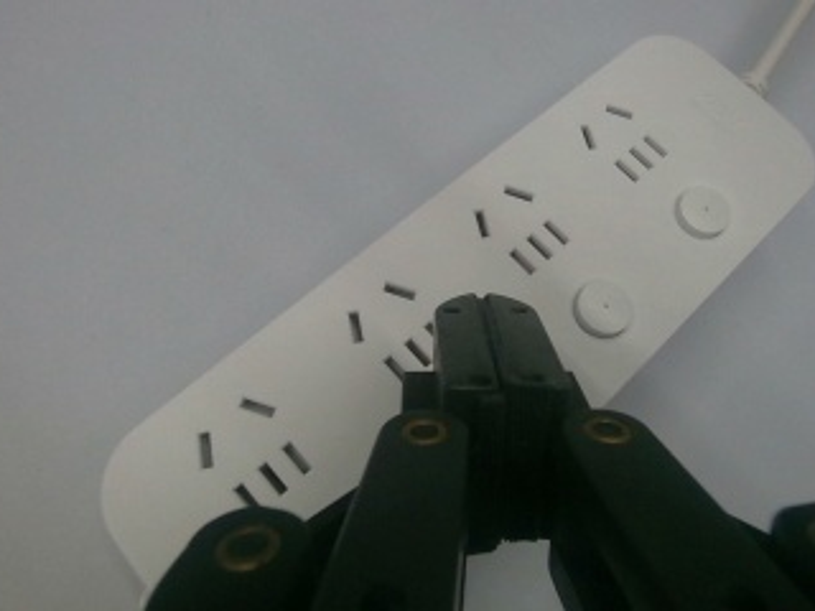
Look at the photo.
[request] Suppose a robot must pull the power strip, not push it, so it ends up further off-centre in the image. Which side of the power strip should the gripper hold, right or left?
1: left
2: right
[reply] 2
[request] Would cropping away the right half of the photo leave the power strip in it?
1: yes
2: no
[reply] 2
